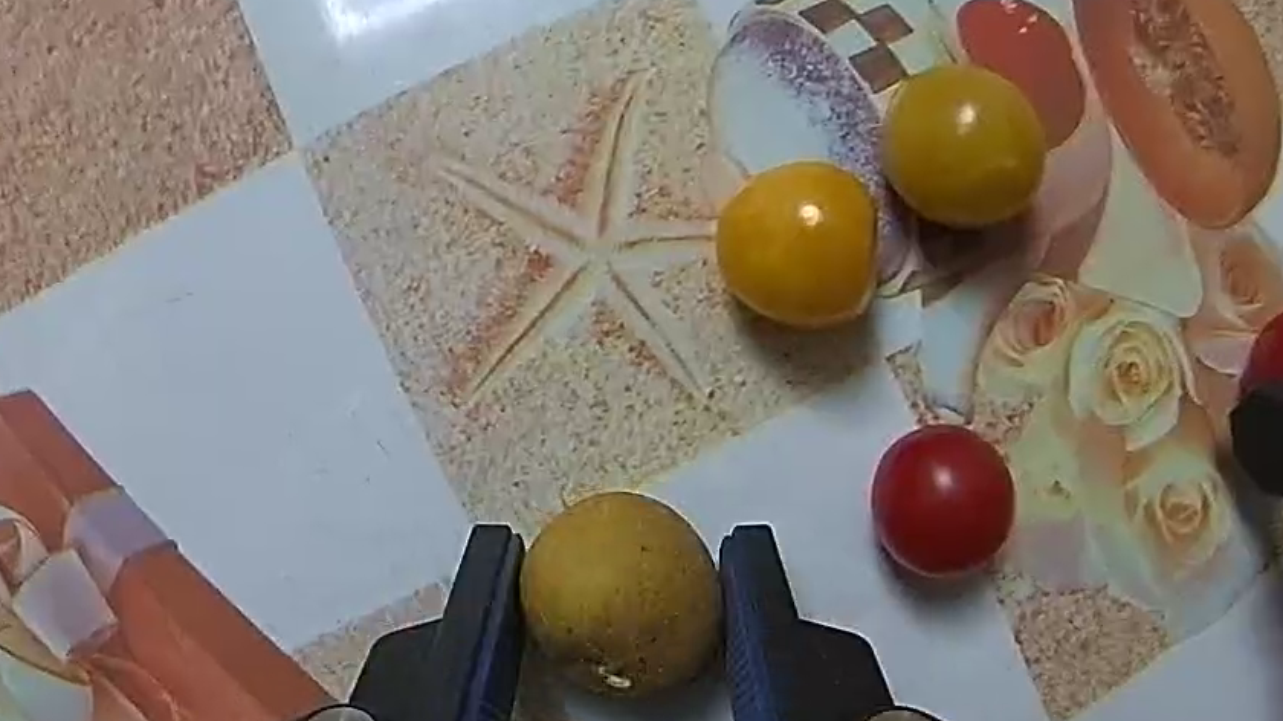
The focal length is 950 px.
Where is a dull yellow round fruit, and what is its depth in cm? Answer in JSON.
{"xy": [617, 619], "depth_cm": 10.7}
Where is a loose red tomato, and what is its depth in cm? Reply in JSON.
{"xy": [940, 498], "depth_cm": 11.5}
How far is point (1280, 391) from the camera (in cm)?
11.3
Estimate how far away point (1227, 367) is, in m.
0.133
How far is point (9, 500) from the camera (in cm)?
12.6
